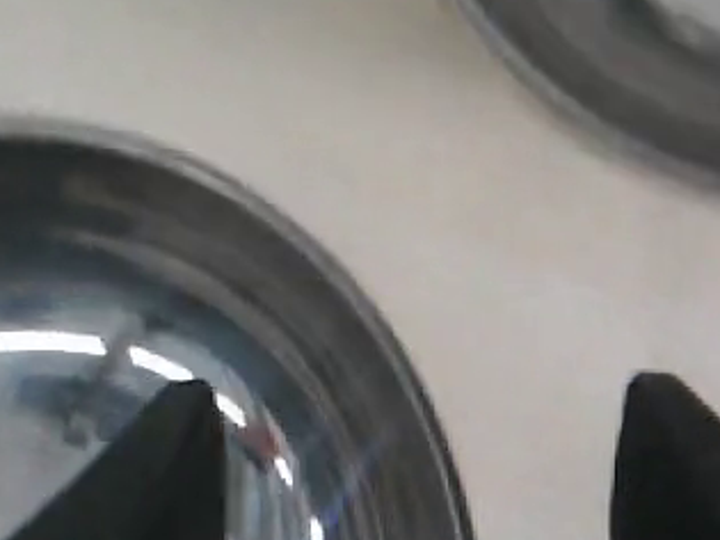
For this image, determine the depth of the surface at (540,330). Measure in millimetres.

223

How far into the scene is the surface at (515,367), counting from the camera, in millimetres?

224

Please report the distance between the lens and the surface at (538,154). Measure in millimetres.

226

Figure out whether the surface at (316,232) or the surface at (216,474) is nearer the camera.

surface at (216,474)

